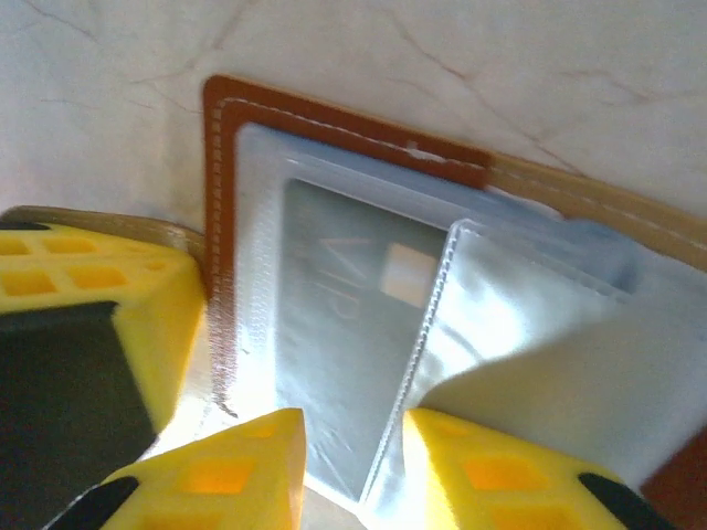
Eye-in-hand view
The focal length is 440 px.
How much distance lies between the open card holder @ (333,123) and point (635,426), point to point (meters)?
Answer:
0.076 meters
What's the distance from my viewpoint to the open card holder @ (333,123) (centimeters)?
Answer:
7.9 centimeters
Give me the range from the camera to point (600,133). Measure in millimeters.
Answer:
63 millimeters
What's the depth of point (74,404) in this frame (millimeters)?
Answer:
77 millimeters
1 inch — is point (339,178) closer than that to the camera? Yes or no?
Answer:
No
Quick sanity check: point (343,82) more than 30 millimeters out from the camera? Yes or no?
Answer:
Yes
